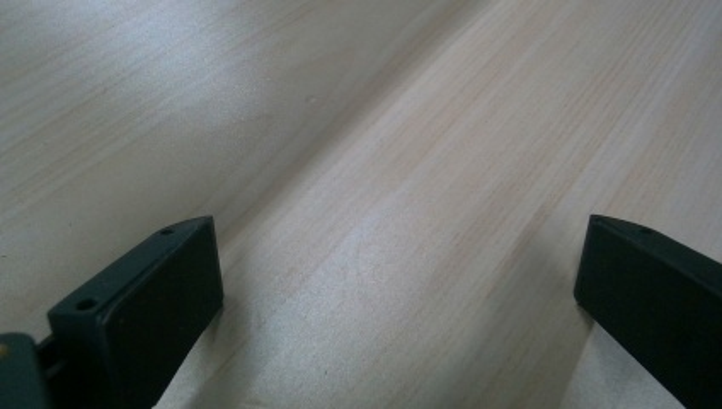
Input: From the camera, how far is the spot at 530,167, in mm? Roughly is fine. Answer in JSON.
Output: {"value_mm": 139}
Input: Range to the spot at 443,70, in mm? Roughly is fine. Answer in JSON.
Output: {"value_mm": 159}
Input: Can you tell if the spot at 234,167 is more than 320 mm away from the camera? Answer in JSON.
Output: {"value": false}
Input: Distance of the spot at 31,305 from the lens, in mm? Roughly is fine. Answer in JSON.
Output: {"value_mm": 119}
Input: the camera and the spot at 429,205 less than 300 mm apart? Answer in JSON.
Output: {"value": true}
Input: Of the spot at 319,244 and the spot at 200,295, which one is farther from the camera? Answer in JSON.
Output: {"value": "spot at 319,244"}
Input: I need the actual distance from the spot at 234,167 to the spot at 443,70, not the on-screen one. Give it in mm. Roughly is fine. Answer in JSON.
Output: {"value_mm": 96}
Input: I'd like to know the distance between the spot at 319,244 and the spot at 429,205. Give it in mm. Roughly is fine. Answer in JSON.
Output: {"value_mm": 42}
